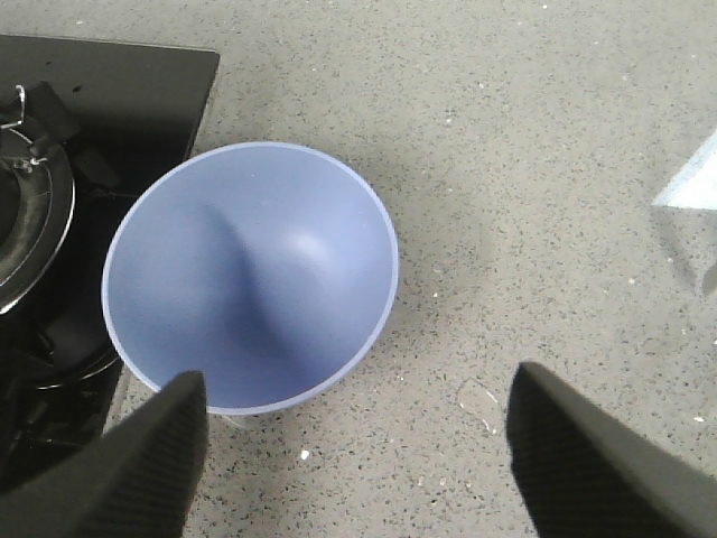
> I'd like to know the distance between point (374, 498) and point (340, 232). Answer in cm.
Estimated: 15.0 centimetres.
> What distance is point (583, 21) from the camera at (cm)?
The depth is 43.9 centimetres.
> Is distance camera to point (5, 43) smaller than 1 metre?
yes
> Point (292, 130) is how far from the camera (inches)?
Close to 15.9 inches.
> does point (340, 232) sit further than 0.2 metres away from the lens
yes
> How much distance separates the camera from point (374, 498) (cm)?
Roughly 30.0 centimetres.
